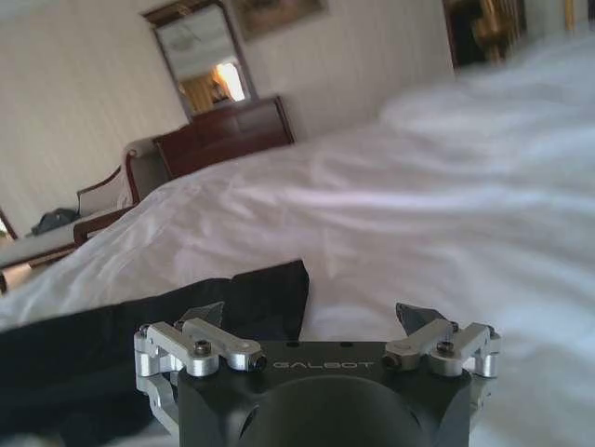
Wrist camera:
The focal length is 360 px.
Seen from the camera, pixel (268, 52) lies at a depth of 3.30 meters.
Looking at pixel (426, 215) and pixel (397, 50), the one further back is pixel (397, 50).
Pixel (244, 95) and pixel (397, 50) sit about 1.45 meters from each other.
The distance between the lens and pixel (312, 33) is 3.24 meters.
Seen from the camera, pixel (244, 95) lies at a depth of 3.39 meters.
In camera coordinates, pixel (171, 91) has a depth of 3.44 meters.
The range from the camera to pixel (201, 90) is 3.39 meters.
